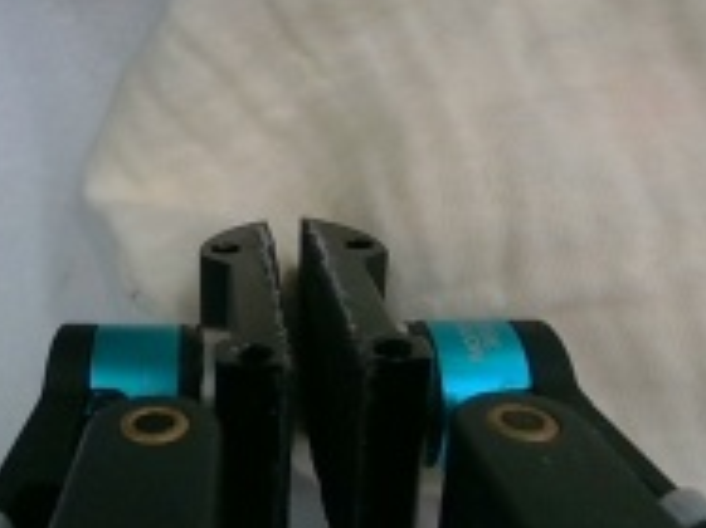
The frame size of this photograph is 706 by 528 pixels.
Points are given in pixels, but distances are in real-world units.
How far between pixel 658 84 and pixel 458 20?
0.107 ft

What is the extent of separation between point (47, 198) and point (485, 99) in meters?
0.072

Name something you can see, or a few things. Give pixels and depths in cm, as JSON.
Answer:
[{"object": "cloth", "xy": [624, 96], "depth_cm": 13.5}]

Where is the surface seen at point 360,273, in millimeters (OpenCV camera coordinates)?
(0, 1, 91)

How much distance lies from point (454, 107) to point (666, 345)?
45 millimetres

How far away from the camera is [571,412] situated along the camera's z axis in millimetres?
74

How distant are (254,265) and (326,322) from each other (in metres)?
0.011

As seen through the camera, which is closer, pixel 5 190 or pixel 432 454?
pixel 432 454

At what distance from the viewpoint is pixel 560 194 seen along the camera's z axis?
0.133 m

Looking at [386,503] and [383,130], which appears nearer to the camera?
[386,503]

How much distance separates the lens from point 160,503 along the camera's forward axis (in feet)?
0.193

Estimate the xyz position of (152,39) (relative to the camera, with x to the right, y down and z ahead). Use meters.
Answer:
(-0.035, -0.040, 0.141)

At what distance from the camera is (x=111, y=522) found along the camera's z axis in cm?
5.6

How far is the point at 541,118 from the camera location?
0.417ft

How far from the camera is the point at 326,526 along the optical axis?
91 millimetres

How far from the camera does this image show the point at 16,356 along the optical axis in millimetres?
117

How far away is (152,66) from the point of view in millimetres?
135
